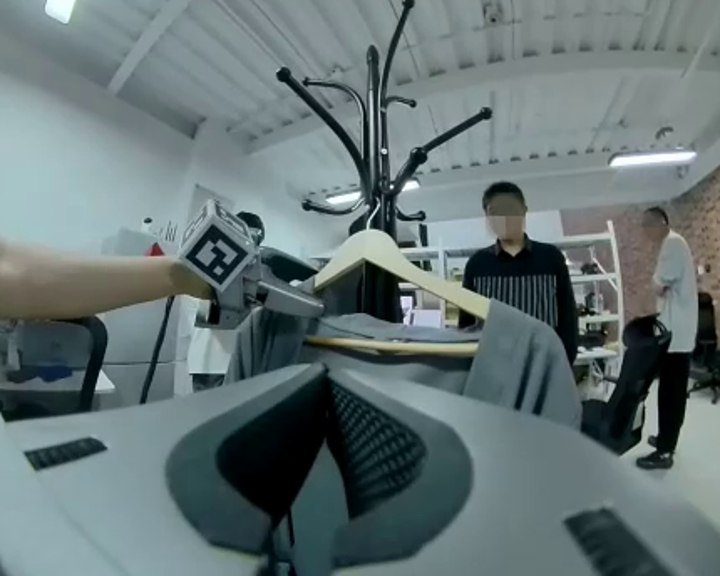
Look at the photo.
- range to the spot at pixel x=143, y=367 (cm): 127.8
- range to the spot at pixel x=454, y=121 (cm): 198.2
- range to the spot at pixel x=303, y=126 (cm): 197.2
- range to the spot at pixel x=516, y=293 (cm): 100.7
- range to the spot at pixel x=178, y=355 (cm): 151.1
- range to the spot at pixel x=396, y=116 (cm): 194.6
